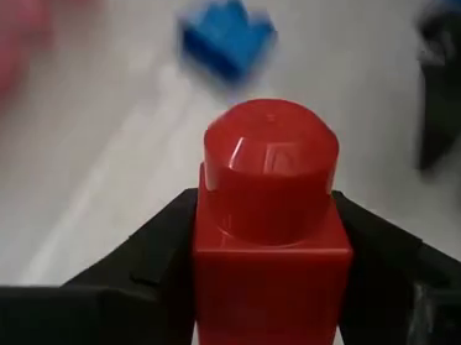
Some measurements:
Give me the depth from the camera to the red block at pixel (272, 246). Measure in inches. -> 3.0 inches.
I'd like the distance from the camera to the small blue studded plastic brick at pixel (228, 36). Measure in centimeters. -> 29.4 centimeters.
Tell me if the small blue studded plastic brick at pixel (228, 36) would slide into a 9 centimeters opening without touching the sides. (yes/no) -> Yes.
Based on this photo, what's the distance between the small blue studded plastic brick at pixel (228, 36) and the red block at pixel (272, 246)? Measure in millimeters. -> 237 millimeters.
